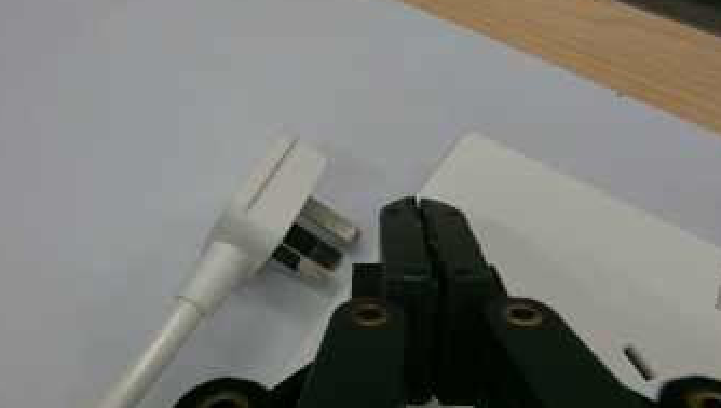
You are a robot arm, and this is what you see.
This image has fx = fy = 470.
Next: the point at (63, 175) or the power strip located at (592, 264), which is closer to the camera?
The nearer one is the power strip located at (592, 264).
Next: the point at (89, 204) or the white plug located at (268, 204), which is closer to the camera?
The nearer one is the white plug located at (268, 204).
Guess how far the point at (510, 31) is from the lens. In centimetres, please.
24.2 centimetres, roughly.
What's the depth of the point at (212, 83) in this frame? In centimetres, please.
Estimated at 19.5 centimetres.
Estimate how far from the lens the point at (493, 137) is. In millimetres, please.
Approximately 173 millimetres.
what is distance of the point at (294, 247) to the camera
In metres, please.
I'd say 0.130 metres.
